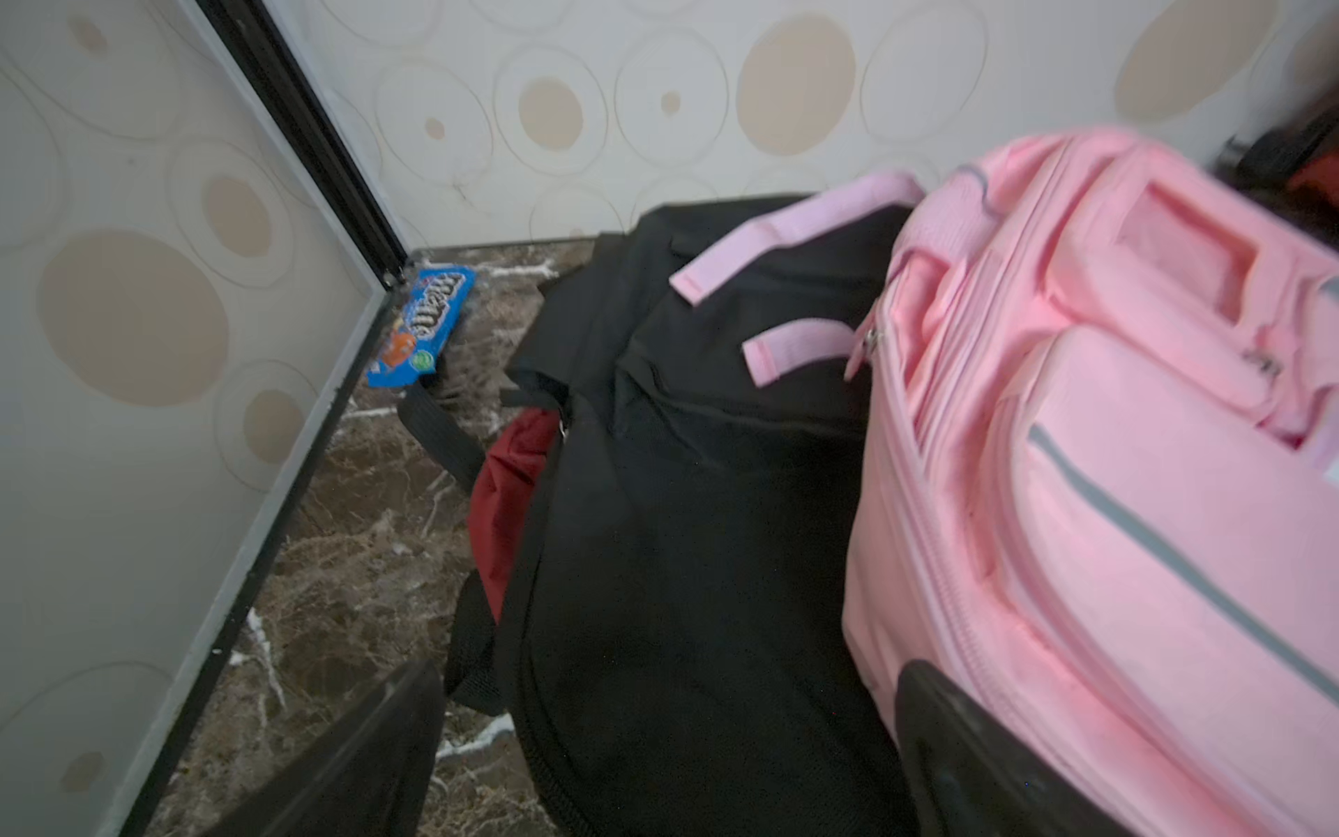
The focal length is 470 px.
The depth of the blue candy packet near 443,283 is 42.3 cm.
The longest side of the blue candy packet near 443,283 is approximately 12.2 cm.
